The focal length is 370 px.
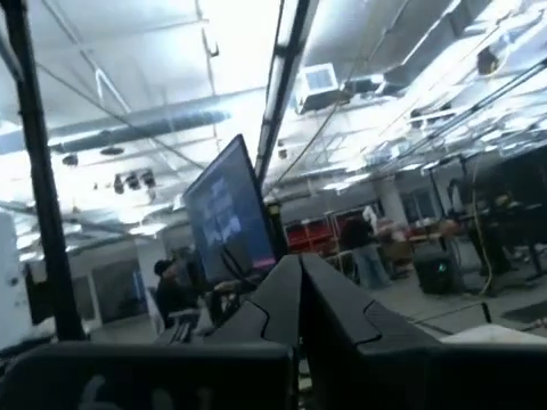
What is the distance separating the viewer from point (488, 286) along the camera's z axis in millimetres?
4319

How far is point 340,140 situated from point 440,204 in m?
1.715

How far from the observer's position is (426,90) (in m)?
4.789

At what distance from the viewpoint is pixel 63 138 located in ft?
13.368

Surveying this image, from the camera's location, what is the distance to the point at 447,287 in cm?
468.1

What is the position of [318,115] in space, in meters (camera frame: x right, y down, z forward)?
(0.621, -1.237, 5.141)

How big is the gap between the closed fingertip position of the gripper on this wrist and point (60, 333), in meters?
0.776

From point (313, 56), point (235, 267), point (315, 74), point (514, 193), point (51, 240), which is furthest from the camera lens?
point (514, 193)

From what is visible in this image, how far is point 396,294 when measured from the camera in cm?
516.1

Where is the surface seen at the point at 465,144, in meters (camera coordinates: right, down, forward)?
(2.739, -0.869, 5.311)

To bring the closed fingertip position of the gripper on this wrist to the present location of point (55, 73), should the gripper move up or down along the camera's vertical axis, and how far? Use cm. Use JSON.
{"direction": "up", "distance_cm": 119.2}

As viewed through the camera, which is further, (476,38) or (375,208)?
(375,208)

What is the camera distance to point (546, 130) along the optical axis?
507.0 cm

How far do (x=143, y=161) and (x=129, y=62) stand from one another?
6.439 ft

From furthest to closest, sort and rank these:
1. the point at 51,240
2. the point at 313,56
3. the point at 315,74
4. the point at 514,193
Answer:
the point at 514,193
the point at 315,74
the point at 313,56
the point at 51,240

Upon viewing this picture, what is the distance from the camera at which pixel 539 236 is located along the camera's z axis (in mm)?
4564

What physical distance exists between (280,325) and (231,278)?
1333 millimetres

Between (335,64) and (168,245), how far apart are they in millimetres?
3168

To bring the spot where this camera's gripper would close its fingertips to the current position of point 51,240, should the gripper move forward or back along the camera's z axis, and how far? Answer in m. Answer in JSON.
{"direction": "forward", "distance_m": 0.624}

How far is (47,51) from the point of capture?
2978 millimetres

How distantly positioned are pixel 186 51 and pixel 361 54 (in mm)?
1880

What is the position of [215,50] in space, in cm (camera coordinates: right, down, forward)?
(-54.0, -144.5, 344.4)

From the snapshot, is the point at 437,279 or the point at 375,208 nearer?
the point at 437,279

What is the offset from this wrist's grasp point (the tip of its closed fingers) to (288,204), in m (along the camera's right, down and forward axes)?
(0.212, -0.025, 5.256)

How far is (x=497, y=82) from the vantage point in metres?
4.853

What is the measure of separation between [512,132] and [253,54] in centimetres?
389.3

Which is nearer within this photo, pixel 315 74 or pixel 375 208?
pixel 315 74
